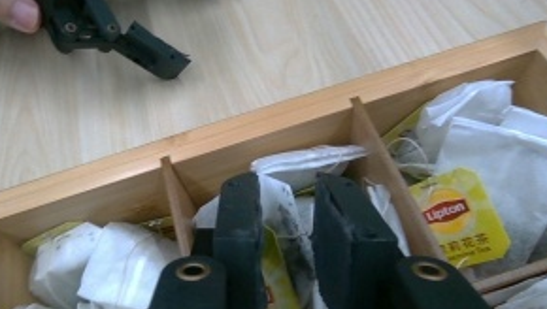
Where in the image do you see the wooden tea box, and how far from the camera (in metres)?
[78,187], 0.139 metres

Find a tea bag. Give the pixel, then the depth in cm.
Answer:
(280, 227), 11.8 cm

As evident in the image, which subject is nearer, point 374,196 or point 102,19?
point 374,196

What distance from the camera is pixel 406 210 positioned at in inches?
5.04

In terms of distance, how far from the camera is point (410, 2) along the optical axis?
281mm

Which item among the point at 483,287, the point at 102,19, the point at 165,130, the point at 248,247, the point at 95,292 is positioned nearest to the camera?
the point at 248,247

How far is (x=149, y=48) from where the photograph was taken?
234 millimetres

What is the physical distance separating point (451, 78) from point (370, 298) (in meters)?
0.102

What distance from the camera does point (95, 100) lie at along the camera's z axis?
0.849 feet

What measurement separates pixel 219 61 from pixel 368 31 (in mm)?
98

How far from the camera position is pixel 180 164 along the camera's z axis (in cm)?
14.2

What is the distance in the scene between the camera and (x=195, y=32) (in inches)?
11.21

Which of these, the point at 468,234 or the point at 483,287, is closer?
the point at 483,287

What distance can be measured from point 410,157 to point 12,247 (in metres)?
0.151

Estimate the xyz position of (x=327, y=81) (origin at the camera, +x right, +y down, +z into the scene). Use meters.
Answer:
(0.032, -0.043, 0.252)

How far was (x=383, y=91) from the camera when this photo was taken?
5.87 inches

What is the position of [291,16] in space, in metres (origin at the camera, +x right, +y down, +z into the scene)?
(0.012, -0.094, 0.285)

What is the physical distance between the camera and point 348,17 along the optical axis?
0.279 m

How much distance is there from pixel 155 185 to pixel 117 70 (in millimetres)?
153
